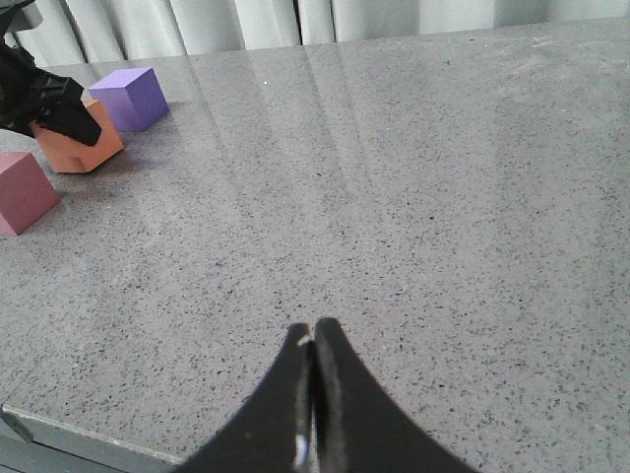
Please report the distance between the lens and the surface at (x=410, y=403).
~246 millimeters
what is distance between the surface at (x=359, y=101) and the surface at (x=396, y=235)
~250 millimeters
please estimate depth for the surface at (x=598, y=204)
~331 millimeters
